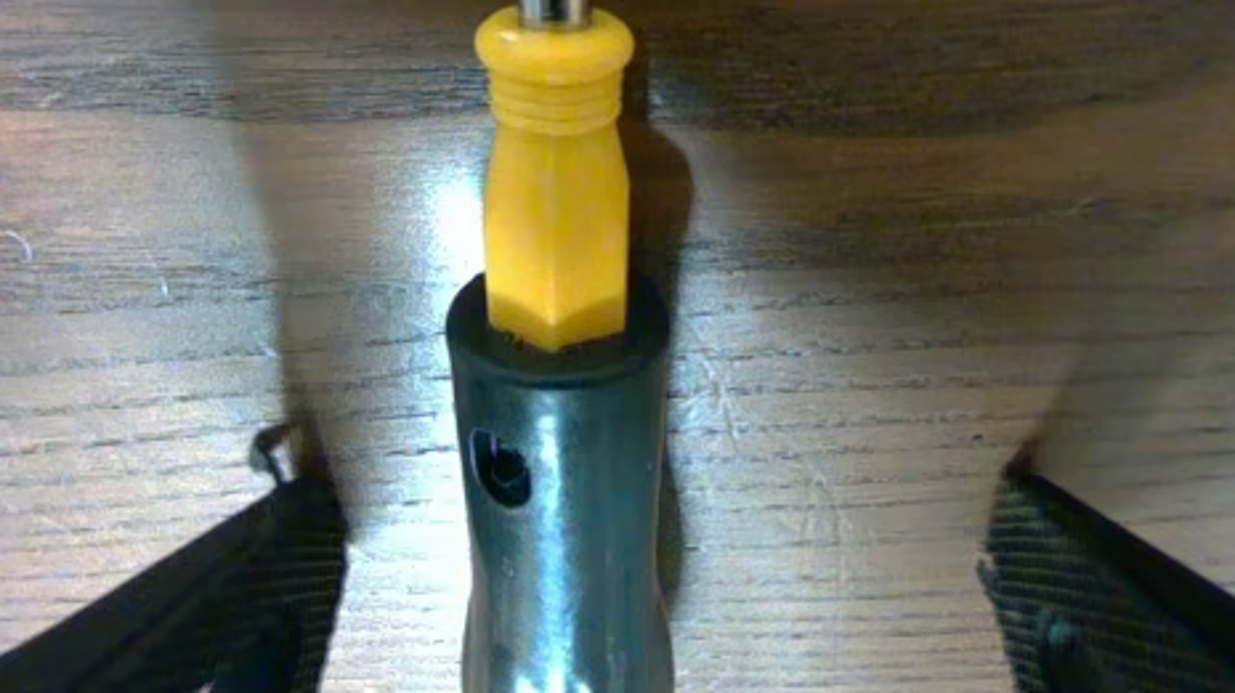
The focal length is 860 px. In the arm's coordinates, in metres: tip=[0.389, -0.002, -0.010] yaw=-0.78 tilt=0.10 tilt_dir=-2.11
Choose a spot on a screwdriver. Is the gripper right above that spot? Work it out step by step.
Screwdriver: pixel (556, 319)
Where the gripper would land: (656, 551)
Offset right in the image ~ -0.008 m
Offset up in the image ~ 0.040 m
Image right, in the arm's axes = (cos(yaw), sin(yaw)) = (cos(-0.78), sin(-0.78)) = (0.711, -0.703)
Image up, in the arm's axes = (-sin(yaw), cos(yaw)) = (0.703, 0.711)
Move = offset right * image right + offset up * image up = -0.008 * (0.711, -0.703) + 0.040 * (0.703, 0.711) = (0.022, 0.034) m
New position = tip + move = (0.389, -0.002) + (0.022, 0.034) = (0.411, 0.032) m
Length of the move = sqrt(0.022**2 + 0.034**2) = 0.040 m
Lined up (within 0.02 m)? 0.040 >= 0.02, so no
